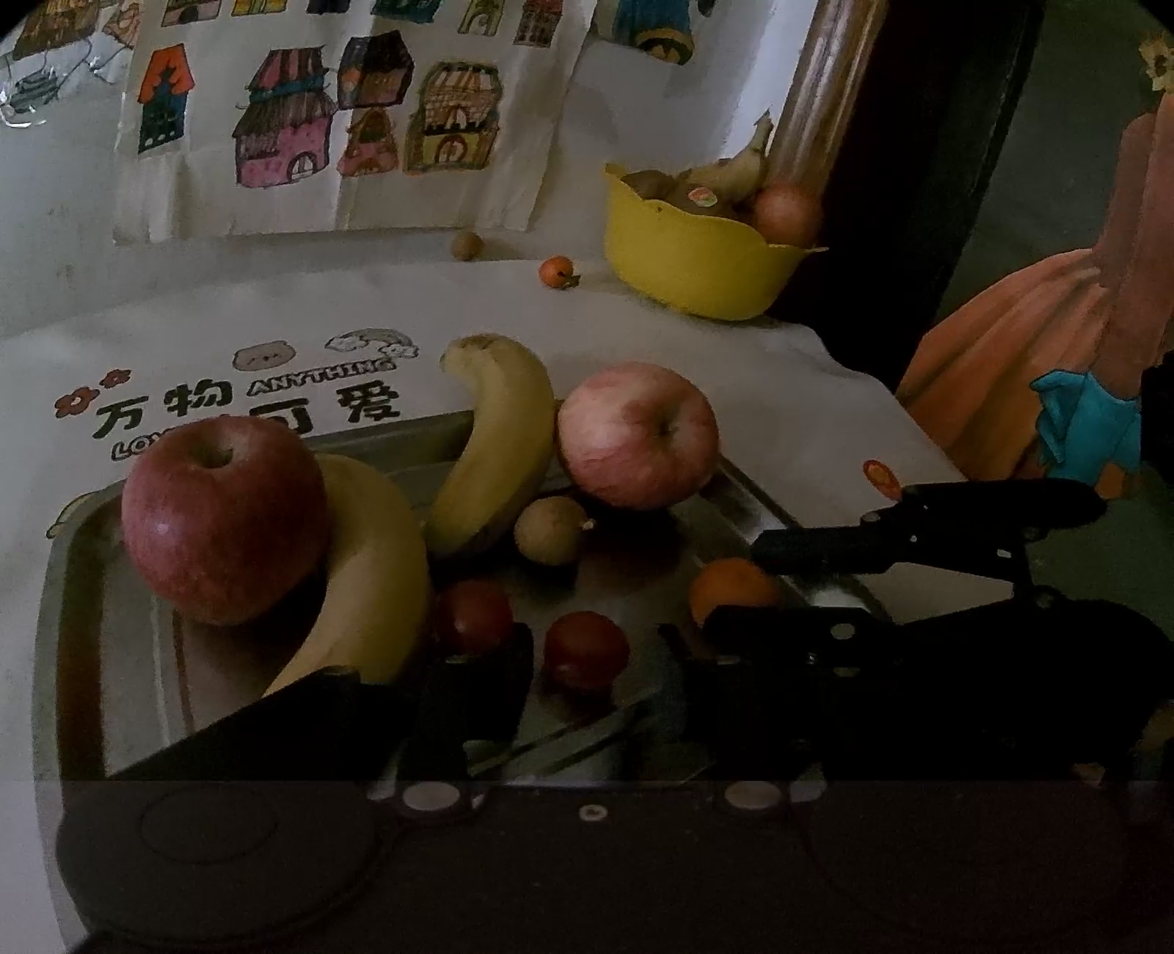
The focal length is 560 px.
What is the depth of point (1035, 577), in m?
0.14
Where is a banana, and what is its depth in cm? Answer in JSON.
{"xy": [366, 579], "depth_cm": 15.5}
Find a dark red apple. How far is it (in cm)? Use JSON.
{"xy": [219, 521], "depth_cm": 12.8}
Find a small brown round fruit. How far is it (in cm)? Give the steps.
Position in the image: (551, 529)
Endpoints: (535, 563), (568, 496)
Size in the image = √((568 - 535)² + (563 - 496)²) = 75 px
Actual size ≈ 2.8 cm
Distance = focal length × actual size / size in the image = 560 × 2.8 / 75 = 20.9 cm
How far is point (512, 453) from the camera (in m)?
0.21
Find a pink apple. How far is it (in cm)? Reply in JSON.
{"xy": [638, 434], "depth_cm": 21.2}
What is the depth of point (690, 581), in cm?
22.5
